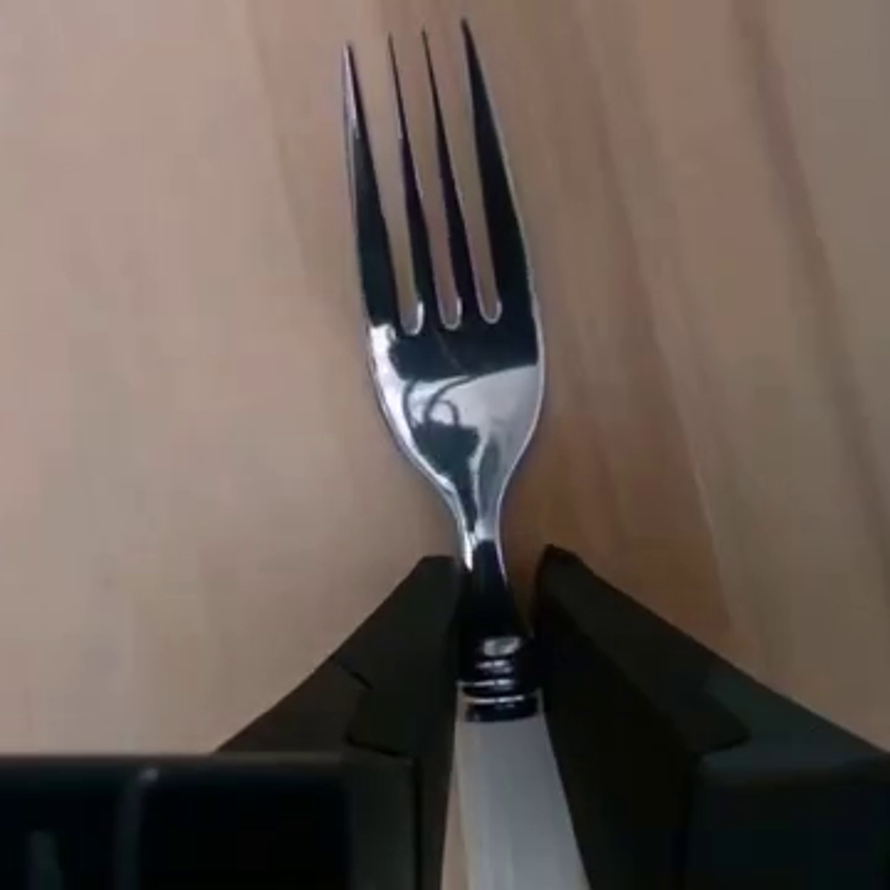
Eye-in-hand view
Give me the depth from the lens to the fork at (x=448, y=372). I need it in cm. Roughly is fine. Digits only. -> 10
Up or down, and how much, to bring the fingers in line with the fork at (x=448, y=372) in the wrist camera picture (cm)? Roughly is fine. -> up 3
